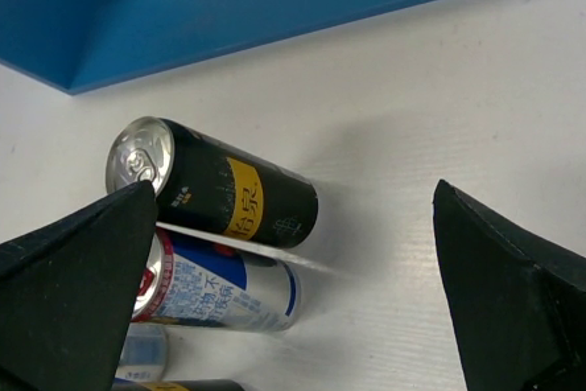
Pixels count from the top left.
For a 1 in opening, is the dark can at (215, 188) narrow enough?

No

